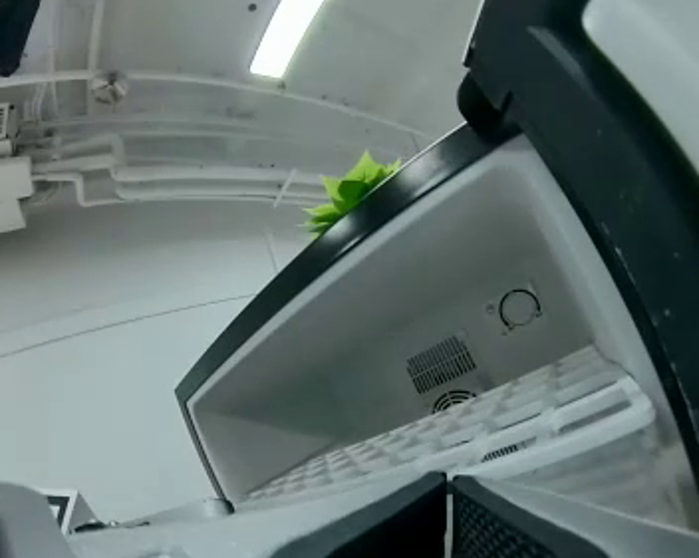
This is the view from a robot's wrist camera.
Find the distance between the surface at (360, 86) and the camera. Round it.
Maybe 10 ft.
Guess how far the surface at (227, 239) is from the lens. Round it.
Depth: 8 ft.
The surface at (207, 271) or the surface at (406, 62): which one is nearer the camera?
The surface at (207, 271) is closer to the camera.
depth check: the surface at (451, 368) vs the surface at (394, 223), which is farther
The surface at (451, 368) is the more distant one.
What's the z-distance of the surface at (431, 78) from the camera? Round it.
10 ft.
What's the straight distance from the surface at (227, 239) over to the surface at (394, 223)? Round it.
9 ft or so.
